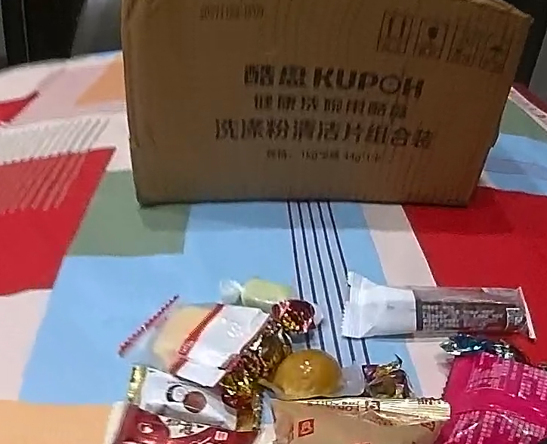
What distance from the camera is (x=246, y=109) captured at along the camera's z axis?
0.266 metres

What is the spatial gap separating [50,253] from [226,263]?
0.111 metres

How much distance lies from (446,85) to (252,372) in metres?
0.201

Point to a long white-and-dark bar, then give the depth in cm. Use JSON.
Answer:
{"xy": [434, 305], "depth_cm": 21.6}

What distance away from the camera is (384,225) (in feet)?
0.974

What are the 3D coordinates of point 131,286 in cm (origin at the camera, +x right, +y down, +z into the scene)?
(-7.6, 3.2, 24.0)

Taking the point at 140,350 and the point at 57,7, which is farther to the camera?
the point at 57,7

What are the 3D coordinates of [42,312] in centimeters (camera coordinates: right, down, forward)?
(-12.3, 4.0, 22.3)

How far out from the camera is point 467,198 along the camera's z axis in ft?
1.039

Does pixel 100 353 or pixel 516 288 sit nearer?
pixel 100 353

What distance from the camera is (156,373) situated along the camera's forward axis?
0.606 feet

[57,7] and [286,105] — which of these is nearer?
[286,105]

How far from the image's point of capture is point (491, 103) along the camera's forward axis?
0.269m

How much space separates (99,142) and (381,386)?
0.324 metres

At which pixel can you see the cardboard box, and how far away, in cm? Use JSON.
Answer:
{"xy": [317, 84], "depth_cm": 26.0}

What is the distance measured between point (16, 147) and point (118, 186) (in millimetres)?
159

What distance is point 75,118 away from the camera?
1.450 ft

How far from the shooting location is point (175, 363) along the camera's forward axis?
0.184m

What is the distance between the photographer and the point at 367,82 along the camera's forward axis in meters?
0.260
